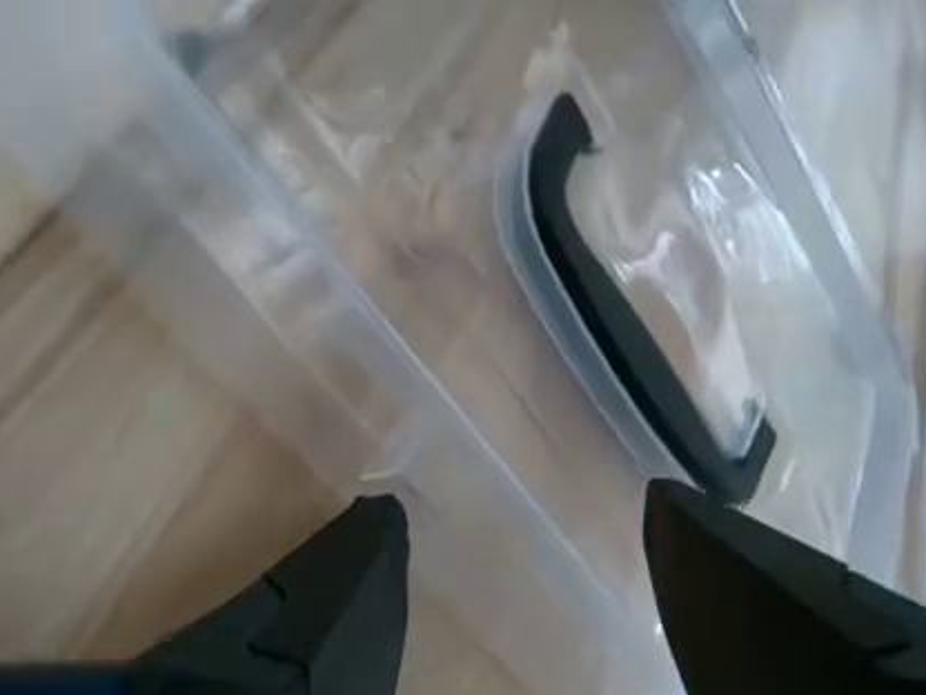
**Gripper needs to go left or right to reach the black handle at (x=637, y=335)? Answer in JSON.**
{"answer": "right"}

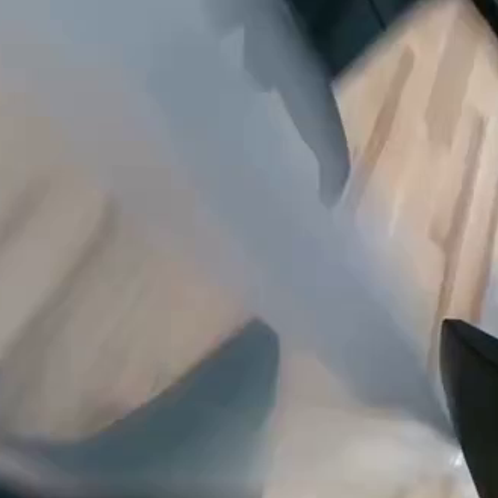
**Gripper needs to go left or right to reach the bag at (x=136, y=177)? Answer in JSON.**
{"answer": "left"}

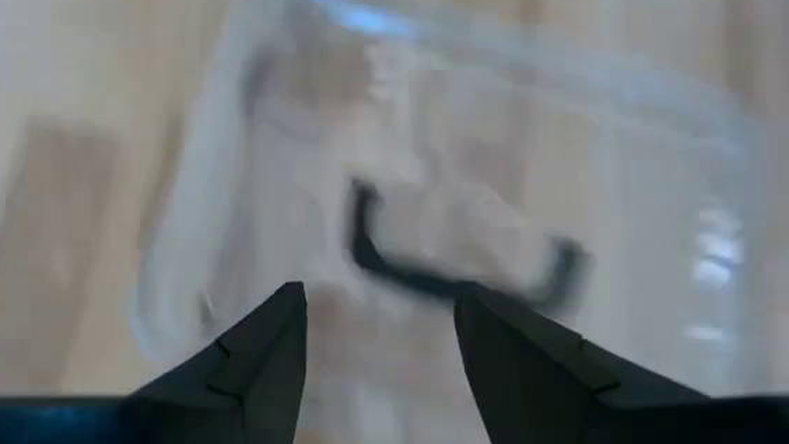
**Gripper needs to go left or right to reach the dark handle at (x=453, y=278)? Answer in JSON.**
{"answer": "right"}

